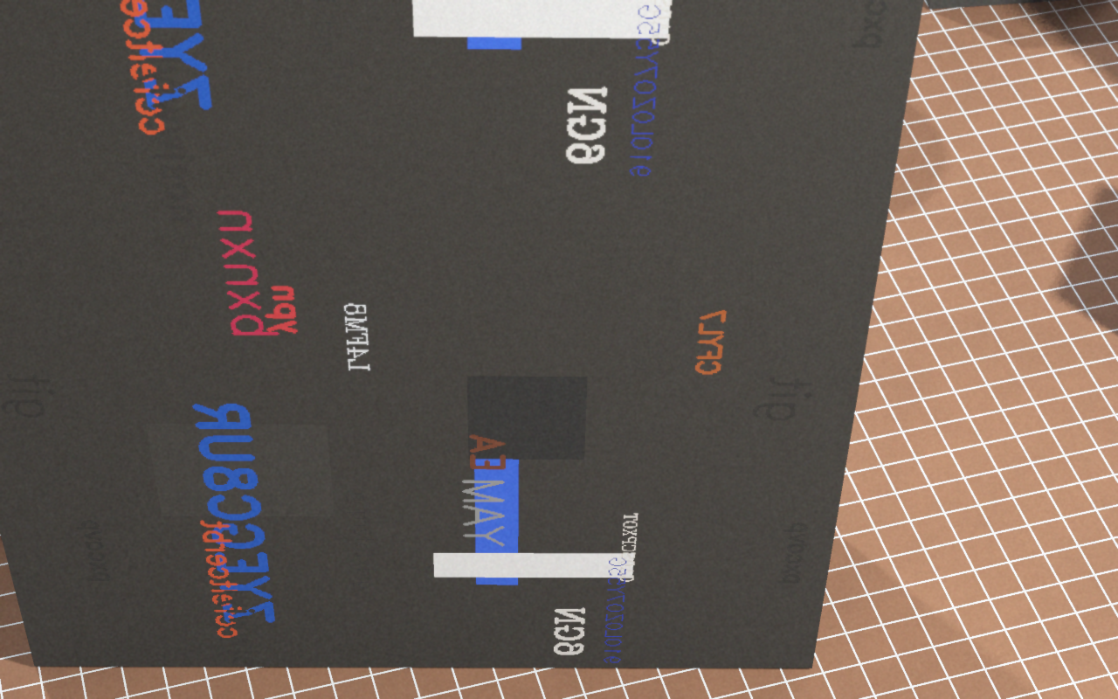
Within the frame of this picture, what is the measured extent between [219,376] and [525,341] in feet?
0.237

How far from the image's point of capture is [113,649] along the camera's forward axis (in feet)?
2.009

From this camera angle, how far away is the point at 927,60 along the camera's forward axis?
2.623 ft

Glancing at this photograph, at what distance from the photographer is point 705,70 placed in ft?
1.535

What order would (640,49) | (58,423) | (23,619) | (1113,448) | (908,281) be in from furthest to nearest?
(908,281)
(1113,448)
(23,619)
(58,423)
(640,49)

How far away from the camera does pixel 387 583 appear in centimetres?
59.2

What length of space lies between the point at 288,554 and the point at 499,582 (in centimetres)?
5.5

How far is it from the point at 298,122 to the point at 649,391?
4.46 inches

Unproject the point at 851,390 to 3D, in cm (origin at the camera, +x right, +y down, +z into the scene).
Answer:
(6.9, 1.0, 53.9)

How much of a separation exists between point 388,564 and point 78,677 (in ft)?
0.316

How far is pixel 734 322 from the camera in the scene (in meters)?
0.522

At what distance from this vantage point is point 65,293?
514 mm

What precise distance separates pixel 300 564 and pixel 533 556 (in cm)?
5.9

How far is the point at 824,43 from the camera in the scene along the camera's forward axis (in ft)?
1.519

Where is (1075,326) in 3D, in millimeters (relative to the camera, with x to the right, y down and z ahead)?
(161, -7, 712)

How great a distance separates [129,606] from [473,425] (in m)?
0.116

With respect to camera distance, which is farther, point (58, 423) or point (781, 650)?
point (781, 650)

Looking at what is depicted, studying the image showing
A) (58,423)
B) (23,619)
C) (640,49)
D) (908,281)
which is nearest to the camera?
(640,49)

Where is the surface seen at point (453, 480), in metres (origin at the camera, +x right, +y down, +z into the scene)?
(-0.026, 0.032, 0.562)

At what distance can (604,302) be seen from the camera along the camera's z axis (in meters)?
0.517

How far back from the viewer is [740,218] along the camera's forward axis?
49.9 cm
